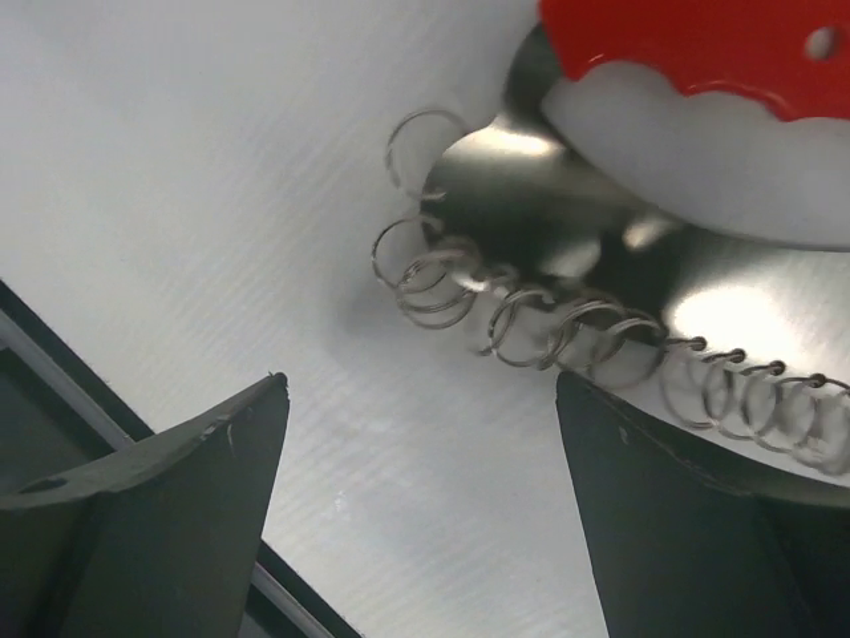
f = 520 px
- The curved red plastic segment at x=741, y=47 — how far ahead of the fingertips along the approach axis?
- The along-axis distance from the fingertips to the curved red plastic segment at x=741, y=47 works out to 3.5 cm.
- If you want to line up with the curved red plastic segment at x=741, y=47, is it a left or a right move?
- Relative to the gripper, the curved red plastic segment at x=741, y=47 is on the right.
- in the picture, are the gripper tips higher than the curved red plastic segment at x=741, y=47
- No.
